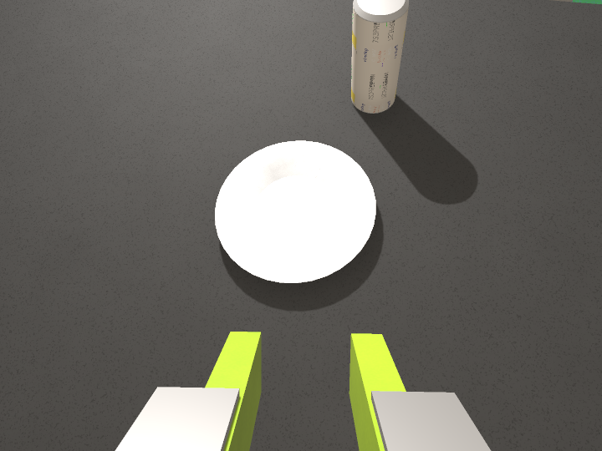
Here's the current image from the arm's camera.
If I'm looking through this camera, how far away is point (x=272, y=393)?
385 mm
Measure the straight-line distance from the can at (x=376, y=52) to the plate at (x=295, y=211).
182 mm
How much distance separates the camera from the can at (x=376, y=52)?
430 mm
